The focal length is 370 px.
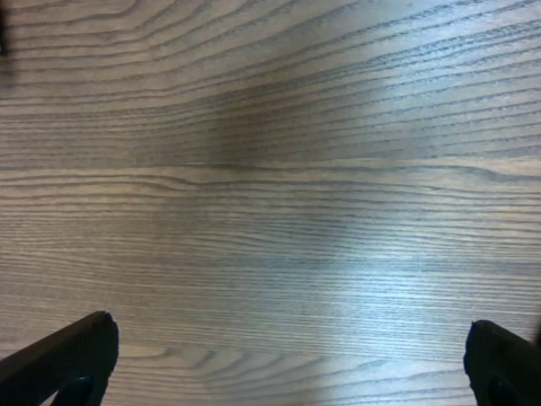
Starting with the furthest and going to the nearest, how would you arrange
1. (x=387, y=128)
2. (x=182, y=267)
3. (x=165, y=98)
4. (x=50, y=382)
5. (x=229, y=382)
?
1. (x=229, y=382)
2. (x=182, y=267)
3. (x=165, y=98)
4. (x=387, y=128)
5. (x=50, y=382)

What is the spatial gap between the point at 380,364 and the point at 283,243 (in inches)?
5.14

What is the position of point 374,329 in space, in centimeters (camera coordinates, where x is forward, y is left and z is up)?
(27.7, -8.0, -9.8)

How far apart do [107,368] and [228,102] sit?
0.177 metres

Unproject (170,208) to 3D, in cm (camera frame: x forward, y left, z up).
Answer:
(27.2, 7.2, -0.4)

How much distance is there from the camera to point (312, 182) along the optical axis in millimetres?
244

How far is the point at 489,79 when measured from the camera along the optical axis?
0.201m

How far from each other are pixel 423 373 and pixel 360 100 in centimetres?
21.9

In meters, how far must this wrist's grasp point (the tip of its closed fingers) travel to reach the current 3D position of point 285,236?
0.168

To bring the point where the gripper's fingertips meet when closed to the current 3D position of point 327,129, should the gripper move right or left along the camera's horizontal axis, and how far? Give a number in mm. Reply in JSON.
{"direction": "right", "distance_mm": 31}

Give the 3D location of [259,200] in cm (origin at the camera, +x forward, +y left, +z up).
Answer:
(25.6, 0.7, 0.2)

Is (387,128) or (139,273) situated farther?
(139,273)

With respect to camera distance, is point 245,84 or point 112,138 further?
point 112,138

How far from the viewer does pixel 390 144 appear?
225 mm

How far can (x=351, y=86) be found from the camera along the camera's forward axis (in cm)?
21.8

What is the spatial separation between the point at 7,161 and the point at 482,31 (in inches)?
13.08

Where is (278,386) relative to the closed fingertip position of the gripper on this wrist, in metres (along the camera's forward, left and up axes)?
(0.221, -0.002, -0.125)

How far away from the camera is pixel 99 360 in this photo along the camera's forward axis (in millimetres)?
90

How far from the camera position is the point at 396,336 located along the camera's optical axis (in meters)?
0.276

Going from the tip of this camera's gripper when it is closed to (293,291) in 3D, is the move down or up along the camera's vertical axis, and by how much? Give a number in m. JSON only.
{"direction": "down", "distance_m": 0.033}

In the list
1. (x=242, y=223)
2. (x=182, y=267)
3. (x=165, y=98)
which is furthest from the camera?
(x=182, y=267)

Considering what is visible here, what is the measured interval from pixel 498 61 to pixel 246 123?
6.00 inches

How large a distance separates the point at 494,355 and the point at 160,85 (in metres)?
0.230

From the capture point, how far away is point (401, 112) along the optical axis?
217 millimetres

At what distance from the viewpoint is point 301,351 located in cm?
29.8

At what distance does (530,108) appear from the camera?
0.202 meters
